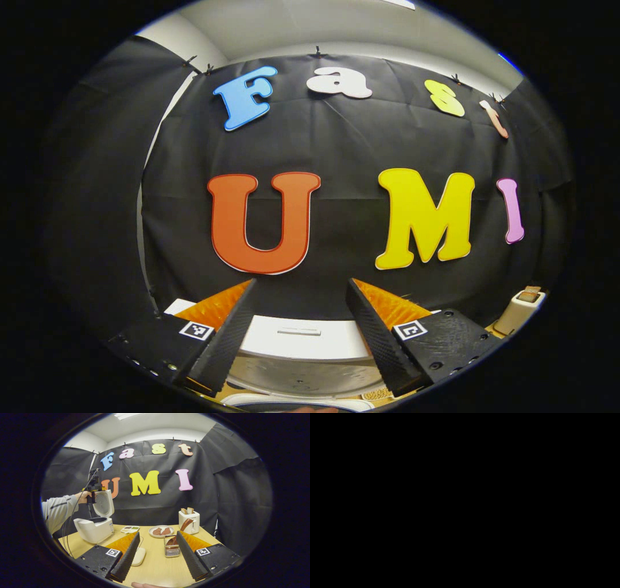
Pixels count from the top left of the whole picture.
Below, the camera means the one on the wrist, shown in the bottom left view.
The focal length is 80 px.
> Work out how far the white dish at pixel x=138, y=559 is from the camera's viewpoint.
25.3 centimeters
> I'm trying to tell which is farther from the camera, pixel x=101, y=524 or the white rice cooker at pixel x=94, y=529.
pixel x=101, y=524
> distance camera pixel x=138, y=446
85.9 centimeters
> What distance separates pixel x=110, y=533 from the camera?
46.9 centimeters
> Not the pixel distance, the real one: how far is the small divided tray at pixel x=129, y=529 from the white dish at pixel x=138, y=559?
41.0 centimeters
